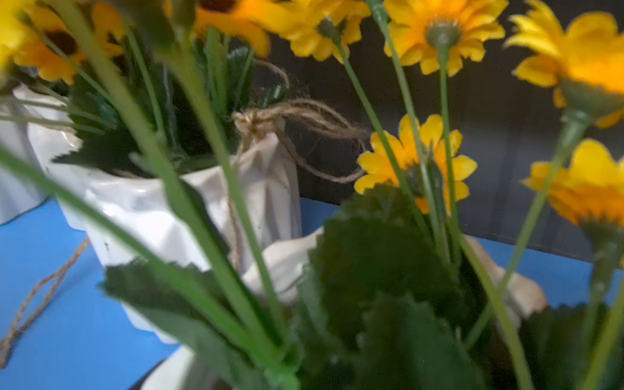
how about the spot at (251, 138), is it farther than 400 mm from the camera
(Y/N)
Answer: N
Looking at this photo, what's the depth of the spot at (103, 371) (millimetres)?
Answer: Around 190 mm.
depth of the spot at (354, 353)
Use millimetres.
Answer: Approximately 79 mm.
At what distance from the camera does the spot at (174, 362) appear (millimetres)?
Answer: Its depth is about 87 mm.
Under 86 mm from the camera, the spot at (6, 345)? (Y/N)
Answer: N
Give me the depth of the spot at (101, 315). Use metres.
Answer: Close to 0.213 m.
